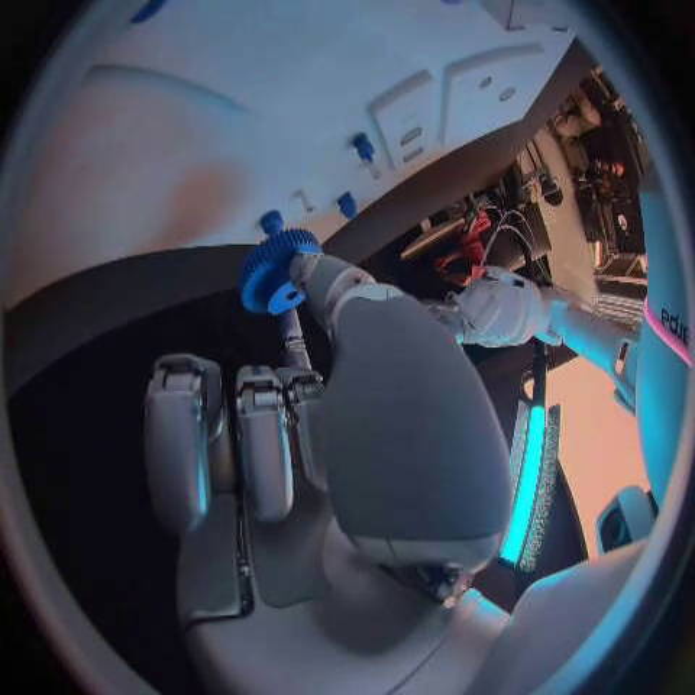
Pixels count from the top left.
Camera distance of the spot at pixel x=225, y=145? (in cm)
8.3
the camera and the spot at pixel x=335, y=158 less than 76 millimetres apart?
nope
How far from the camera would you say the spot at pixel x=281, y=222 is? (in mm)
183
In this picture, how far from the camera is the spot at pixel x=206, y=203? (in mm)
113
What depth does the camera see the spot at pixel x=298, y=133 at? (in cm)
10.5
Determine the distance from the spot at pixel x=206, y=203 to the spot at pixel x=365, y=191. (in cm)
20.3
